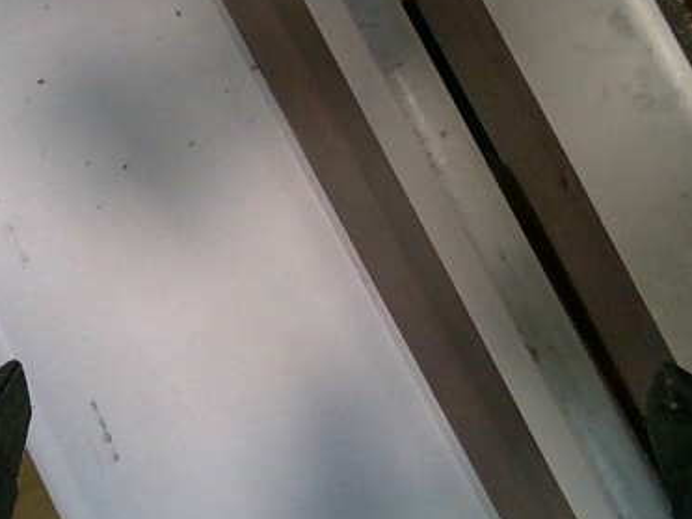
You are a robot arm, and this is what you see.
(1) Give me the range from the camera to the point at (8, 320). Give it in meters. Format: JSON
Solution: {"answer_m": 0.231}
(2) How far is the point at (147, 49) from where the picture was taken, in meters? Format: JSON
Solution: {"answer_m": 0.251}
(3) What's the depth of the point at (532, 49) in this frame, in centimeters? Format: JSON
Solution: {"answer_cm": 11.4}
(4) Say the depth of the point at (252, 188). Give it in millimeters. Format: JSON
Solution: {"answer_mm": 256}
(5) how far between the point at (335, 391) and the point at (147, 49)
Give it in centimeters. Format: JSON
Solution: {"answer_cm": 13.6}
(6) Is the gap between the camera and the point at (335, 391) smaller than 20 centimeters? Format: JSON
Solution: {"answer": false}
